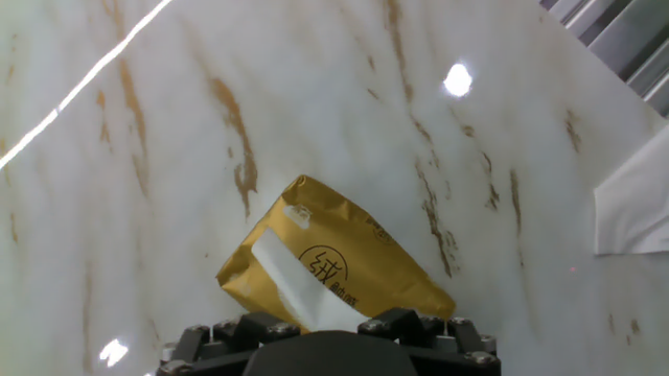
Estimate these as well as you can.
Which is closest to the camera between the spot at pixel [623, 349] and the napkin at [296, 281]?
The napkin at [296, 281]
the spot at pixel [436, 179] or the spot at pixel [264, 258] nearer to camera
The spot at pixel [264, 258]
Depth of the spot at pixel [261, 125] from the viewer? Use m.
0.343 meters
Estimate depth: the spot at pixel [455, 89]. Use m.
0.341 meters
